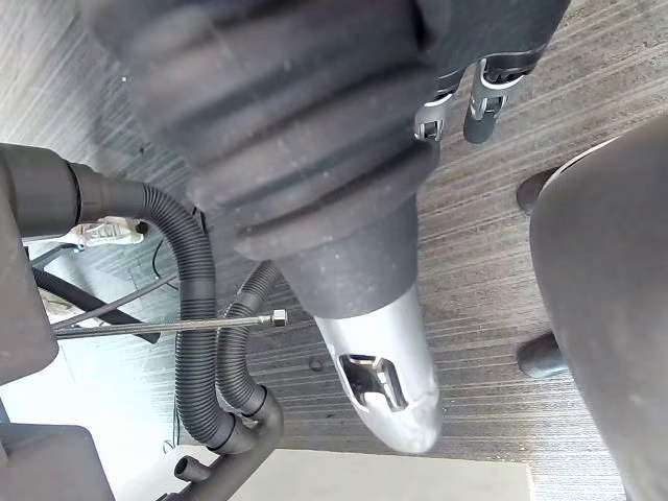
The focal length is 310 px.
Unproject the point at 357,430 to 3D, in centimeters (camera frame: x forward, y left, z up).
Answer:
(76.0, -7.7, -40.2)

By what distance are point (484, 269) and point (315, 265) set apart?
61.8 centimetres

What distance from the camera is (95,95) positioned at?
3.216ft

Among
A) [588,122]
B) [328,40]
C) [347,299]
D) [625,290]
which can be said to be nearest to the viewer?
[328,40]

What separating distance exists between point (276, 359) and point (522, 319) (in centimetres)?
57.5

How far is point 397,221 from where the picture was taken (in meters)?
0.067

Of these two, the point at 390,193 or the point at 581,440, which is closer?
the point at 390,193

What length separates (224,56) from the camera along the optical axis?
4.3cm

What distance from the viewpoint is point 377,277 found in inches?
3.03

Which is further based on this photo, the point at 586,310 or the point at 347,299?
the point at 586,310

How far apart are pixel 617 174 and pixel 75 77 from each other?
54.95 inches

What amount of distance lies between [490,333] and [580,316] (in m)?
0.535

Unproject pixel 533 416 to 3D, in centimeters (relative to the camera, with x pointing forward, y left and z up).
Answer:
(60.9, -40.2, -29.7)

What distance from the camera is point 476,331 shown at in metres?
0.627

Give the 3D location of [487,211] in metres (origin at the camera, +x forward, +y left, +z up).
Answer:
(0.587, -0.302, 0.097)

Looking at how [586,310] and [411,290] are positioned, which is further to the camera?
[586,310]

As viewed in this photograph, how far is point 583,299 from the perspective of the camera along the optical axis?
137 millimetres

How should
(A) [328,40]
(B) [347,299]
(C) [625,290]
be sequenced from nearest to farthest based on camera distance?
(A) [328,40] → (B) [347,299] → (C) [625,290]

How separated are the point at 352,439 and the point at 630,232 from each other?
0.787 m

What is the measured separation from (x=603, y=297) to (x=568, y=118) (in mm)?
547

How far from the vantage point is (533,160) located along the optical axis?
1.792 feet

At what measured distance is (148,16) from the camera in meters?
0.042

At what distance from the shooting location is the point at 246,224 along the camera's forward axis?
63mm
